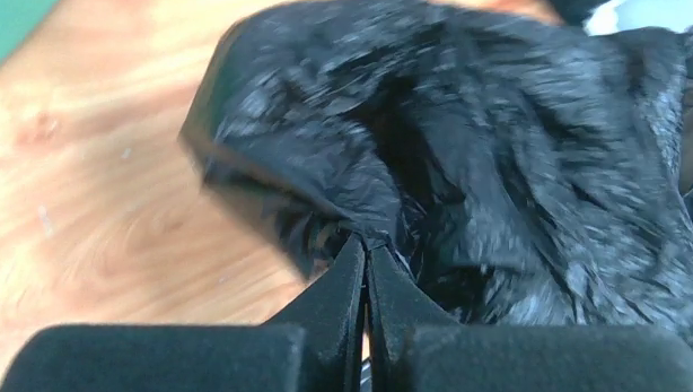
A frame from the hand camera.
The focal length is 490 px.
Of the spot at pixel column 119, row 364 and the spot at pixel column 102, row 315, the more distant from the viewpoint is the spot at pixel column 102, row 315.
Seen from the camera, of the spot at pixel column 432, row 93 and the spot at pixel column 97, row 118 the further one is the spot at pixel column 97, row 118.
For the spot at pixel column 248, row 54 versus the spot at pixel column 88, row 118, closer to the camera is the spot at pixel column 248, row 54.
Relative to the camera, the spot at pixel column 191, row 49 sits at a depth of 16 in.
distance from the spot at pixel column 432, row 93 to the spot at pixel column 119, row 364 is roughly 8 in
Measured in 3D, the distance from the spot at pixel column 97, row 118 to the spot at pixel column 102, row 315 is 6 in.
